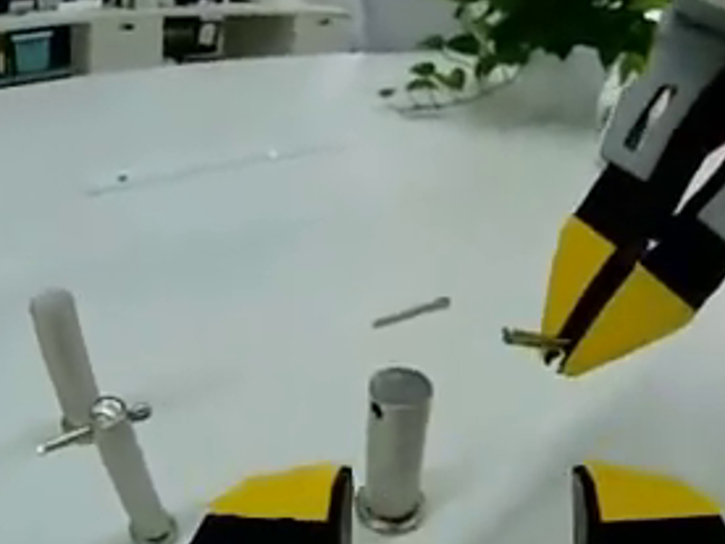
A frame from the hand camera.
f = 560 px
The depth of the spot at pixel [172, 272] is 35 cm.
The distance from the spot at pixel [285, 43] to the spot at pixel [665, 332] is 332 cm.
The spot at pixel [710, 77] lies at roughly 14 cm from the camera.
